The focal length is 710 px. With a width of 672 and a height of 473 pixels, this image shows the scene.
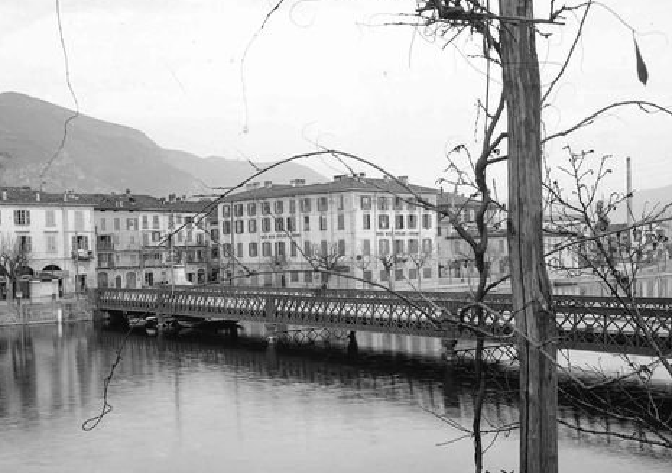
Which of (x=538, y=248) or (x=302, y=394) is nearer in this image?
(x=538, y=248)

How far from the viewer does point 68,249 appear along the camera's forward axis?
5171 cm

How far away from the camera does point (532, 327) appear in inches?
76.9

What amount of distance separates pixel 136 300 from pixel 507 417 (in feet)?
90.9

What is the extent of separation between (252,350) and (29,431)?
13.8 meters

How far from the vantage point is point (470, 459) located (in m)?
12.9

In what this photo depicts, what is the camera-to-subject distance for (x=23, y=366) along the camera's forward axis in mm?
26919

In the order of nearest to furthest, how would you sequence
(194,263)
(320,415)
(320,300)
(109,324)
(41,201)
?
1. (320,415)
2. (320,300)
3. (109,324)
4. (41,201)
5. (194,263)

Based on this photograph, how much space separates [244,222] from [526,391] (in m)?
57.4

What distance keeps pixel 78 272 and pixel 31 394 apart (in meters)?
32.1

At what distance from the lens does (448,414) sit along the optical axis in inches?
671

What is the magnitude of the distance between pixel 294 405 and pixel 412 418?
3865 millimetres

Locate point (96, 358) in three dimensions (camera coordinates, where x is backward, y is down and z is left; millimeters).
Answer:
(-29174, 4892, 9610)

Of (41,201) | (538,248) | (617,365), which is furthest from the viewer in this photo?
(41,201)

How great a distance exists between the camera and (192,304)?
34808 millimetres

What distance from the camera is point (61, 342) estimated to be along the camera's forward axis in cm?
3419

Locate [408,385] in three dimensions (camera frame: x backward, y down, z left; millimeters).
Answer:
(-21171, 4457, -2164)

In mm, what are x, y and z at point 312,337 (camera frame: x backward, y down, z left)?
(-33278, 4722, 1063)

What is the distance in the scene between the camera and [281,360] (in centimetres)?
2750

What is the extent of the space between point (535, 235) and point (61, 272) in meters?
53.1

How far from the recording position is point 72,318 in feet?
142

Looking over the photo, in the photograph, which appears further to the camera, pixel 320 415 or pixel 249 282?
pixel 249 282

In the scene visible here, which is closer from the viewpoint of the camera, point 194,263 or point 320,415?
point 320,415
